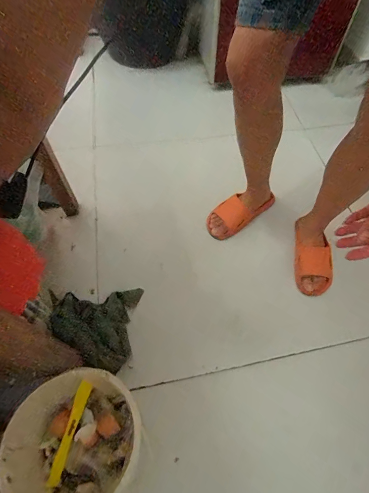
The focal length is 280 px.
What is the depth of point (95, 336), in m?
0.633
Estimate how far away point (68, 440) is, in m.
0.488
